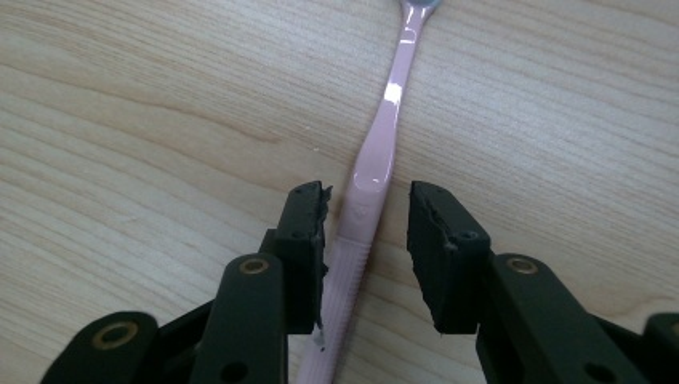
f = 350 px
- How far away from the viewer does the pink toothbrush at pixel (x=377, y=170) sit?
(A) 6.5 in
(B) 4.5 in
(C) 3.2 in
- B
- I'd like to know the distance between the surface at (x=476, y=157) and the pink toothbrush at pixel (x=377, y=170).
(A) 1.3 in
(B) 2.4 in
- A
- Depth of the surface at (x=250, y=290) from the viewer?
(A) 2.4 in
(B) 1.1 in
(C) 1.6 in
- A
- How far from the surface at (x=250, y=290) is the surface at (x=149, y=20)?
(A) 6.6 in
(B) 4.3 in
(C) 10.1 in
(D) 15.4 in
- B
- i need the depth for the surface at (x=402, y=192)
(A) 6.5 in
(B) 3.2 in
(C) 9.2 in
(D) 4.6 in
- D
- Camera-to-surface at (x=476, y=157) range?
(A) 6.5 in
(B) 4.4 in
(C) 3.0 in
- B
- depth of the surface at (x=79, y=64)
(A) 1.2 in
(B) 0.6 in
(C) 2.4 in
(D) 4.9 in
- D
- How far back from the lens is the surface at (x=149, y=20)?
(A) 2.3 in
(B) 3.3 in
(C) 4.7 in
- C
